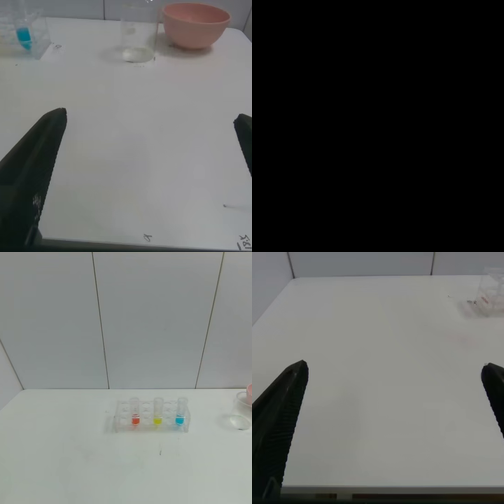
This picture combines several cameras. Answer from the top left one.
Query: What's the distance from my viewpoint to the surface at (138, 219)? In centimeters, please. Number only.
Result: 22.4
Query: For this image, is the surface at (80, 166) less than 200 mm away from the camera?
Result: No.
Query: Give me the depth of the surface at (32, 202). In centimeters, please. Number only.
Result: 8.1
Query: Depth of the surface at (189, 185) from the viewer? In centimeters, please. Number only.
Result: 25.4
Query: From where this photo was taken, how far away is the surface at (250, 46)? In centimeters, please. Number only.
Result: 54.8
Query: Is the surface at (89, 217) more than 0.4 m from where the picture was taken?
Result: No.
